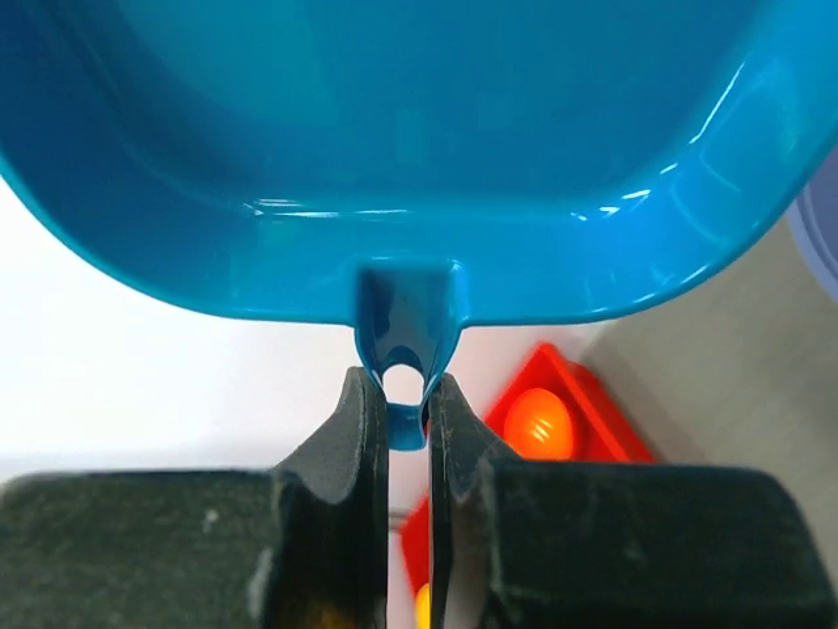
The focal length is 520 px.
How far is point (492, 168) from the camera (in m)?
0.099
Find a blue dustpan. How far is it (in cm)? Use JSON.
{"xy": [409, 171], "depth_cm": 9.9}
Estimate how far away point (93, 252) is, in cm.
8.7
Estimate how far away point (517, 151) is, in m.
0.096
